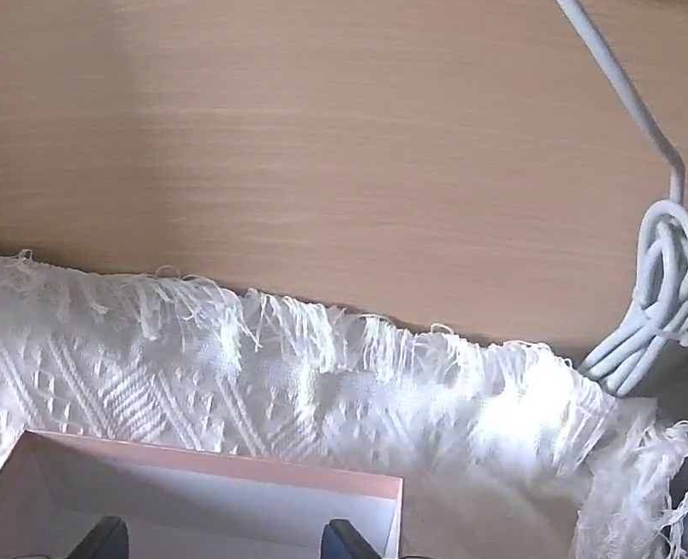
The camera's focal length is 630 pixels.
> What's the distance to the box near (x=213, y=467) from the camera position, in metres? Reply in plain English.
It's about 0.285 m away.
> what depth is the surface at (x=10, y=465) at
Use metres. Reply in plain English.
I'd say 0.271 m.
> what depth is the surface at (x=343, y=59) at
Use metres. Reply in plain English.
I'd estimate 0.307 m.
